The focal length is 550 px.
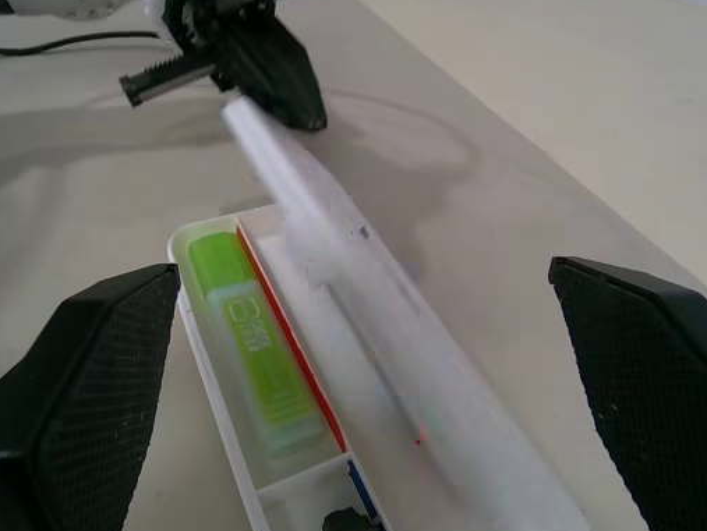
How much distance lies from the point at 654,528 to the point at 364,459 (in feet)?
0.46

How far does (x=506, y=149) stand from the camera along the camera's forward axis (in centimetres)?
36.9

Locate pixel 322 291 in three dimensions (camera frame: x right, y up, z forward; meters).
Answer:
(-0.015, -0.012, 0.263)

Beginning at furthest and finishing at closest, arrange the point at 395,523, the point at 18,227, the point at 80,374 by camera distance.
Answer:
1. the point at 18,227
2. the point at 395,523
3. the point at 80,374

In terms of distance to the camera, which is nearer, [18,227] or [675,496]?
[675,496]

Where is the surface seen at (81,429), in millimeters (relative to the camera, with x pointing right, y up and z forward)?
(-32, -19, 63)

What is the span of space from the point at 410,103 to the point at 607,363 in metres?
0.34

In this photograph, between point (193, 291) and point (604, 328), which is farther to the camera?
point (193, 291)

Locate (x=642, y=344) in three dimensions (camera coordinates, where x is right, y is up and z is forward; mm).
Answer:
(40, -11, 78)

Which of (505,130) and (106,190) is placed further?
(505,130)

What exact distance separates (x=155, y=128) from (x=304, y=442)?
23.2cm

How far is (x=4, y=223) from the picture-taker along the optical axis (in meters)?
0.28

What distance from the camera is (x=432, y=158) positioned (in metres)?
0.35

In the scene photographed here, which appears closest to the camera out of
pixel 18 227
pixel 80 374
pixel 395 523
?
pixel 80 374

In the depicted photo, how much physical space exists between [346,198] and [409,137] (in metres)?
0.15

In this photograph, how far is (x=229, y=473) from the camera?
0.672ft

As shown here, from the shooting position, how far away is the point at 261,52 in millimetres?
236

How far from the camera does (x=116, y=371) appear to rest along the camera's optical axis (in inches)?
2.84

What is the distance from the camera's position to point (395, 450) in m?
0.21

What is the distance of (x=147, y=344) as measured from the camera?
0.08 m

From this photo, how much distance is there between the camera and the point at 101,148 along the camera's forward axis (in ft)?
1.07

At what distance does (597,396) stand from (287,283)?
19.0 centimetres

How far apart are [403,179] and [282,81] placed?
12.3 centimetres
